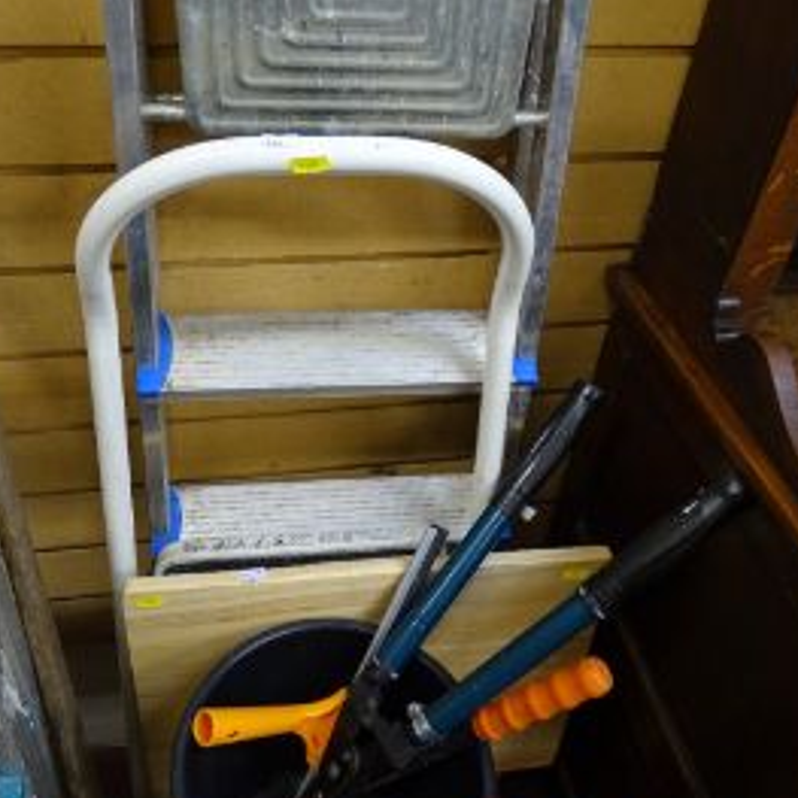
Find the difference in distance from the camera, the ribbed metal step at (329, 353) versus the white painted metal tube at (289, 168). (Unit: m) No need to be exact.
=> 0.20 meters
Straight-line distance, the white painted metal tube at (289, 168) to the black rubber grip at (659, 547)? (Unit: m) No need to be exact.
=> 0.47 meters
I want to know how far the spot at (16, 10) is from the camera. (Unit: m) No need to be exact.
=> 0.91 meters
Depth reading at the black rubber grip at (659, 547)? (Unit: m) No need to be exact.
=> 0.99 meters
Tell me the distance between the camera and the long-handled shears at (408, 626). (Unit: m) No need to be exact.
=> 1.01 meters
How far back from the lens is the white stepladder at (307, 362)? (Unit: m) No need to be exact.
=> 1.02 meters
